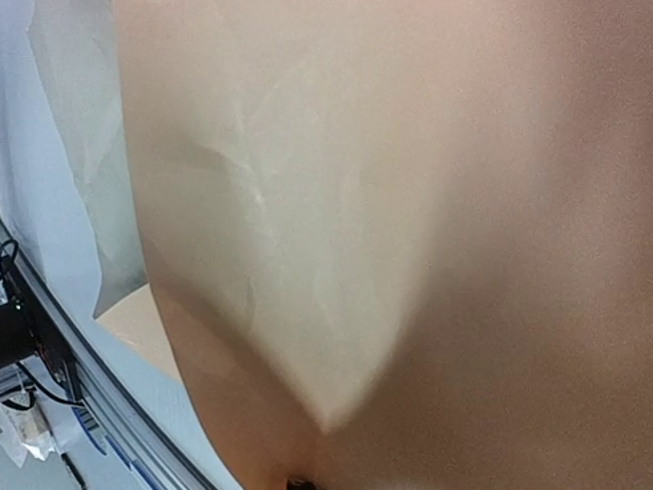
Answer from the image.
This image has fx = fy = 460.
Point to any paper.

(426, 215)

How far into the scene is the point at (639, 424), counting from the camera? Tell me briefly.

Roughly 8.7 cm from the viewpoint.

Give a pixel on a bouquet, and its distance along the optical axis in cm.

I can't spot any bouquet.

